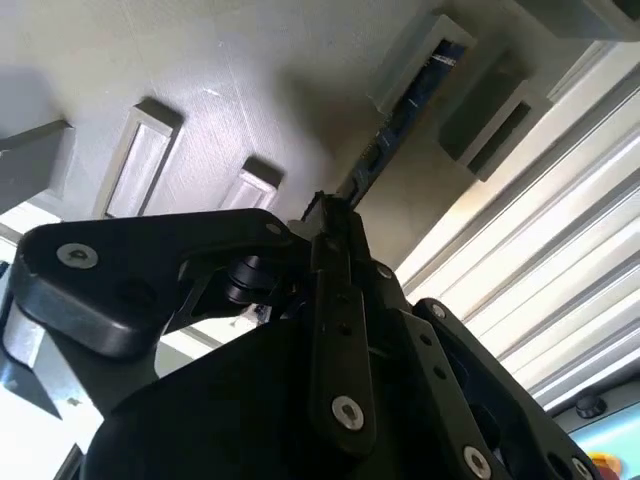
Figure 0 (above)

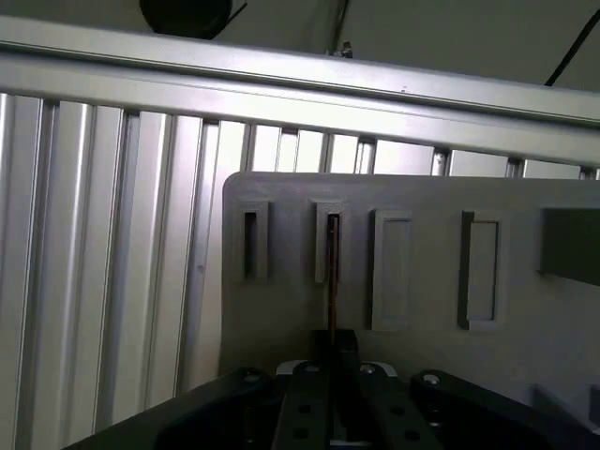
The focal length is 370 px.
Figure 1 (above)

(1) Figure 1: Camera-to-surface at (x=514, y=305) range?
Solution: 18.7 cm
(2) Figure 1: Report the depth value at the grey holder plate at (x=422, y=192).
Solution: 18.1 cm
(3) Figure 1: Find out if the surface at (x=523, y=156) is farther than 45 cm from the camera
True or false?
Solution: false
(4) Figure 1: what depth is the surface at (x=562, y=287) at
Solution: 18.8 cm
